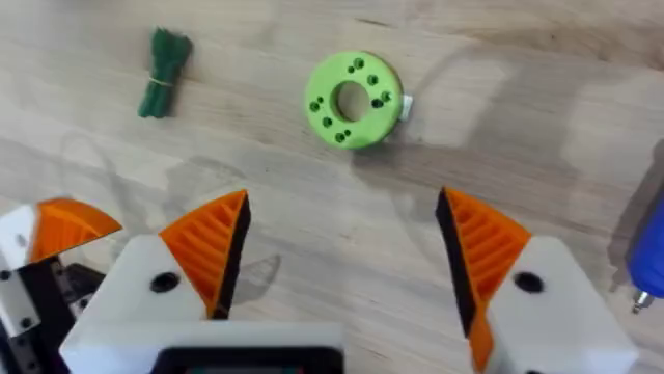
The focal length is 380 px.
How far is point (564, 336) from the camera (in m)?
0.101
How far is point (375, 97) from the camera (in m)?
0.338
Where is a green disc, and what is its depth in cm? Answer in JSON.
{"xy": [349, 67], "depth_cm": 34.0}
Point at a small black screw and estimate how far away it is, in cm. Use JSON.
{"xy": [164, 282], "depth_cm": 11.5}
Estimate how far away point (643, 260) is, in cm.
28.8
